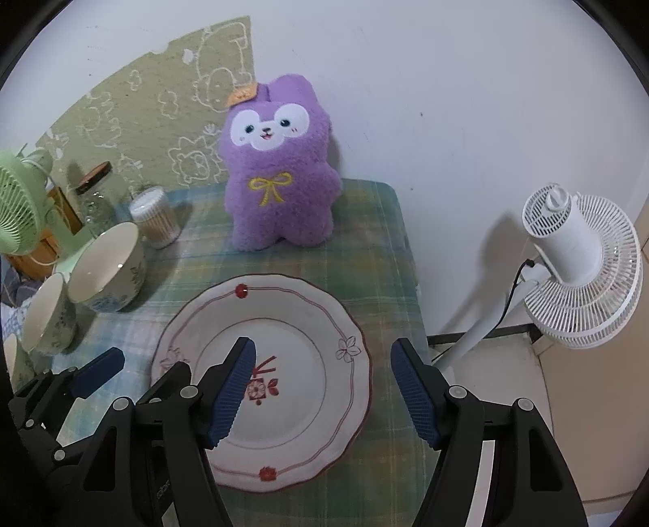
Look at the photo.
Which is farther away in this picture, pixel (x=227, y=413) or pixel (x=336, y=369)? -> pixel (x=336, y=369)
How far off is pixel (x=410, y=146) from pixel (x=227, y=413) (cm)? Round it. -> around 39 cm
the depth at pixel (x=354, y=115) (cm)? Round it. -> around 29 cm
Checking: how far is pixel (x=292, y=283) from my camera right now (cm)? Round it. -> around 21 cm
